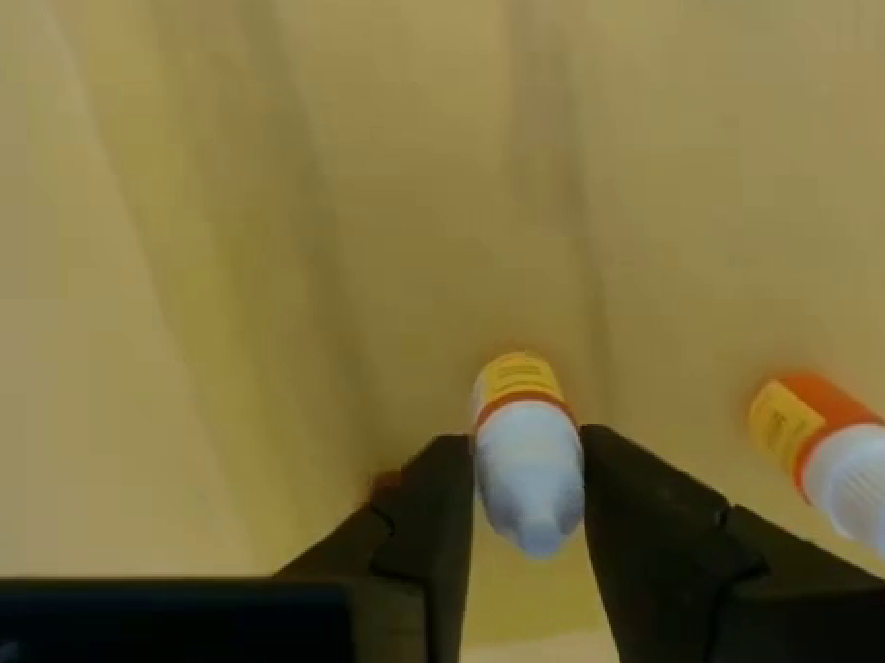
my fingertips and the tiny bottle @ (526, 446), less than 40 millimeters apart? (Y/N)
Y
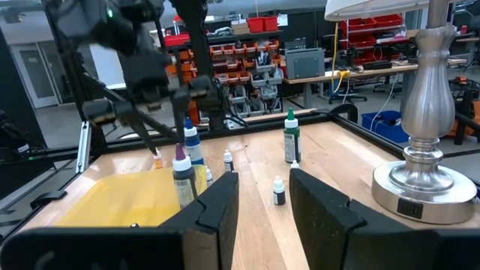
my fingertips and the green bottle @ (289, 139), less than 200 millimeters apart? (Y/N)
N
